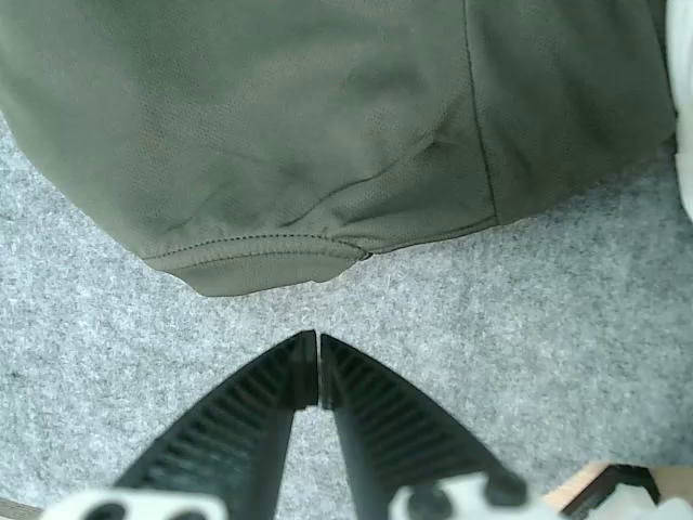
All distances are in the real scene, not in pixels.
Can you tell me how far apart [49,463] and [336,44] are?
0.827 ft

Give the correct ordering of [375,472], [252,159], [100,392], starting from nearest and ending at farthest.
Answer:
[375,472] < [252,159] < [100,392]

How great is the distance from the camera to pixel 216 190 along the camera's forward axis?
184 millimetres

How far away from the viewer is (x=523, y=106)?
0.164 metres

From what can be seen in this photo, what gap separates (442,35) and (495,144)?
42 millimetres

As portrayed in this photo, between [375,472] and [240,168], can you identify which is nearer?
[375,472]

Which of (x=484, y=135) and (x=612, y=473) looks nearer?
(x=484, y=135)

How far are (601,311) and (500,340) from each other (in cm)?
3.7

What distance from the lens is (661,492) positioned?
0.191 metres

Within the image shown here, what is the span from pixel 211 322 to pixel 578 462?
0.161 meters

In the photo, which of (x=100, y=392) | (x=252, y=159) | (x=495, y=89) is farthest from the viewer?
(x=100, y=392)

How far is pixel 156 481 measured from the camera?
3.16 inches

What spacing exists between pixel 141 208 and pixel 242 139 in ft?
0.149

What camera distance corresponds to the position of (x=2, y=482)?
10.50 inches

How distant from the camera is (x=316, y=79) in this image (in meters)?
0.180

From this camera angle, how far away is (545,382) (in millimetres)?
189

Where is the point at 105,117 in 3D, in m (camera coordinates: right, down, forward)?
(-0.087, -0.052, 0.179)

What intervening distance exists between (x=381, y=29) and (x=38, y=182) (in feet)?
0.544

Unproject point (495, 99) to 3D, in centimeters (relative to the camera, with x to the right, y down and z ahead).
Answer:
(5.1, -5.5, 16.6)

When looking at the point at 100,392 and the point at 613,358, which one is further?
the point at 100,392

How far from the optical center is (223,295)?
194mm

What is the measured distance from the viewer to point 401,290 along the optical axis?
196 millimetres

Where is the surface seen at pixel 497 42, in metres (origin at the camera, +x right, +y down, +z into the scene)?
(0.051, -0.073, 0.164)
